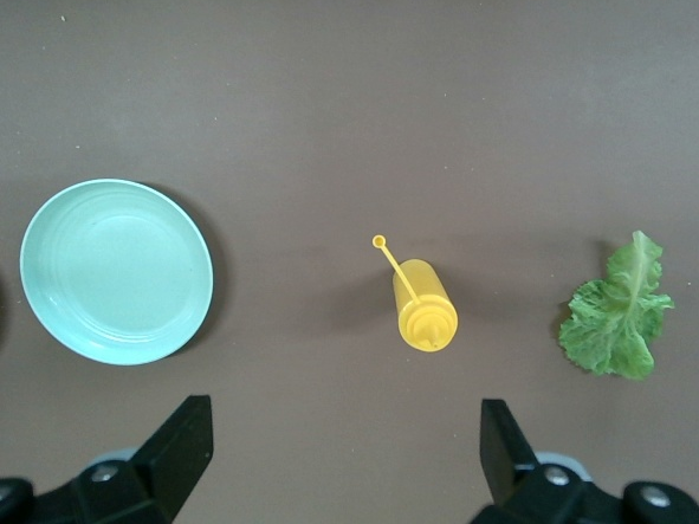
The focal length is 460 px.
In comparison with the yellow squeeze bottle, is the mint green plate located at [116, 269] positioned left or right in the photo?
left
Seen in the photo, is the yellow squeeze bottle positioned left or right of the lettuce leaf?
left
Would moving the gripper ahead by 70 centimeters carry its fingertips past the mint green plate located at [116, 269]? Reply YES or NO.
YES
